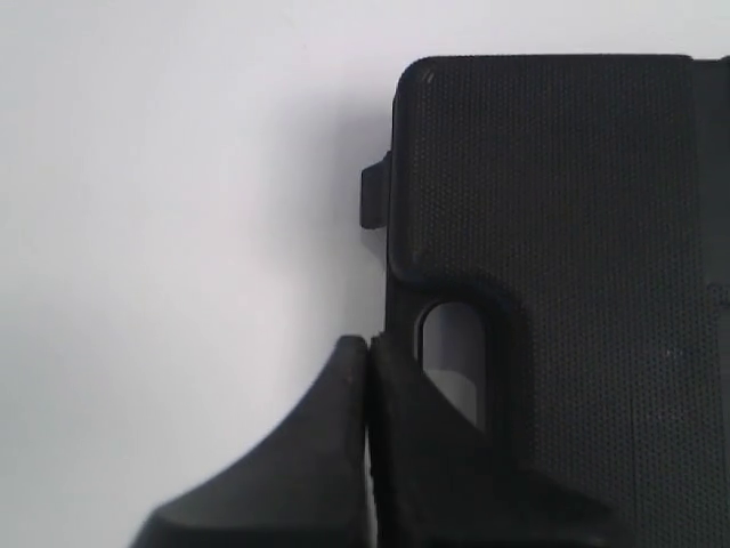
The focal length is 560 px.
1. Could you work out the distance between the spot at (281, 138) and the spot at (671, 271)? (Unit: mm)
About 174 millimeters
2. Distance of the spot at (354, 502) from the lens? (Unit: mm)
About 58 millimeters
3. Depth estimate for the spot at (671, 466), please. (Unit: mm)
About 175 millimeters
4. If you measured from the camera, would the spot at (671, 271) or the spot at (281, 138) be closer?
The spot at (671, 271)
